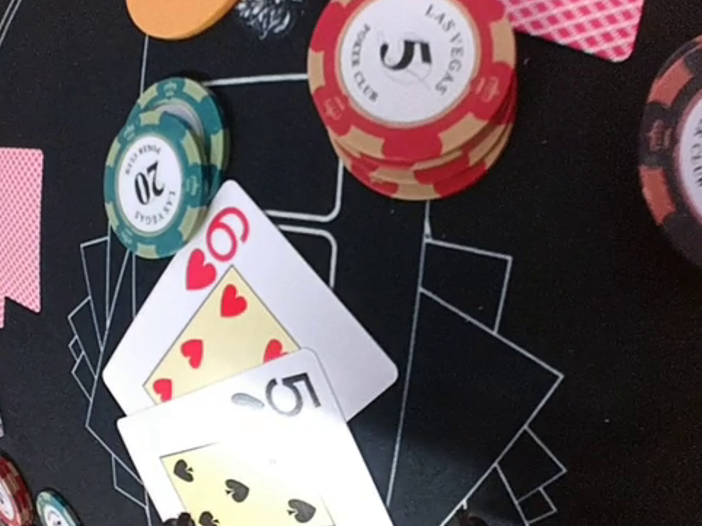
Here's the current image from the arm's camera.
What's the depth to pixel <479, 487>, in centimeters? 10.1 centimeters.
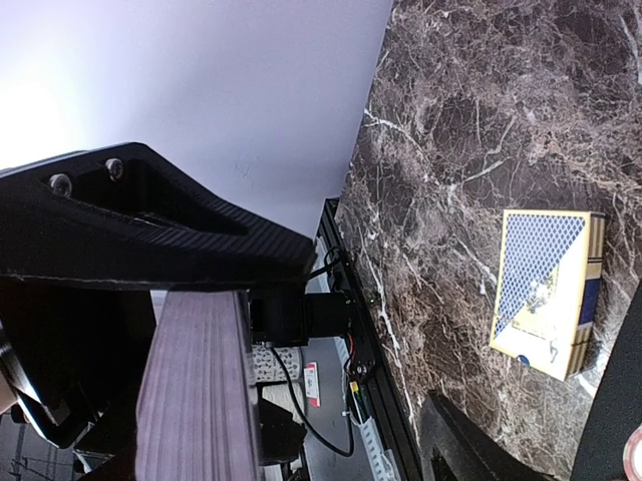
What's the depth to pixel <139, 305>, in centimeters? 12.5 centimeters.
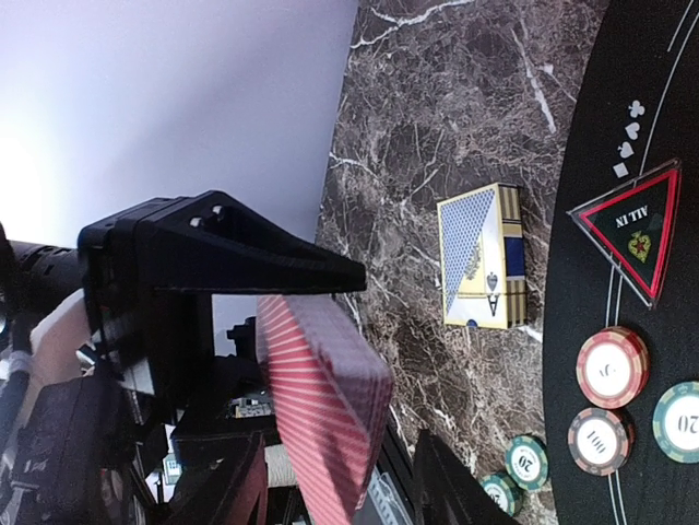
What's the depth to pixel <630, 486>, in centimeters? 13.0 centimeters.
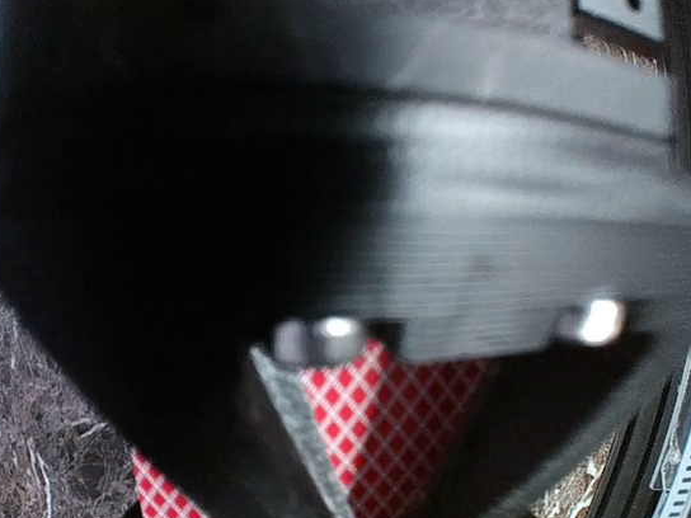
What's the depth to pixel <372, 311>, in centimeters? 3.4 centimeters.
